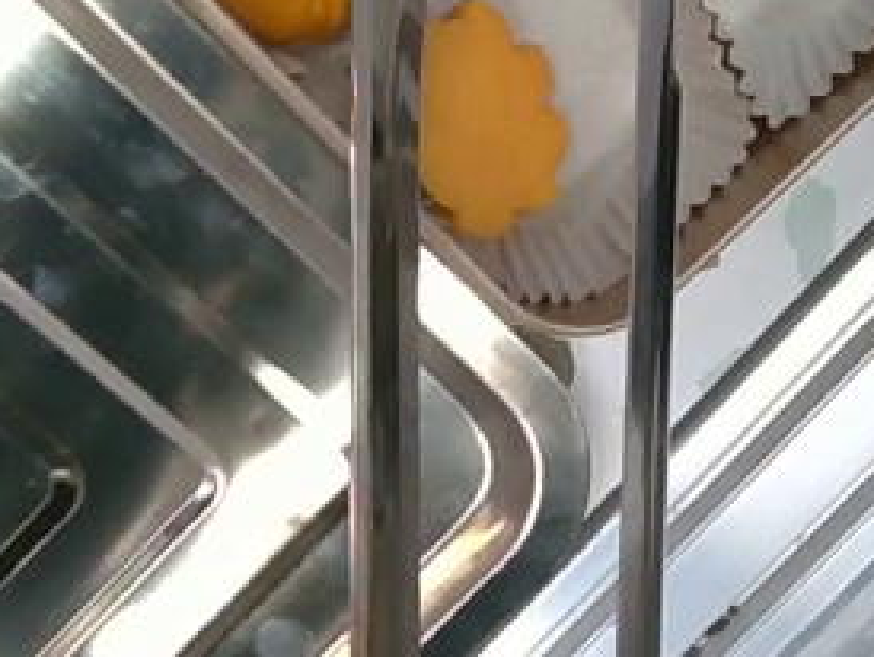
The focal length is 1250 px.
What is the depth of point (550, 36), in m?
0.243
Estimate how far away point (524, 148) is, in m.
0.241
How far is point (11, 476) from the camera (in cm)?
26.3
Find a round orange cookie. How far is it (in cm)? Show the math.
Location: (496, 135)
Opposite edges: (494, 7), (494, 237)
Size in the image = 237 - 7 = 230 px
Real size: about 4.3 cm
Distance = focal length * real size / size in the image = 1250 * 4.3 / 230 = 23.4 cm
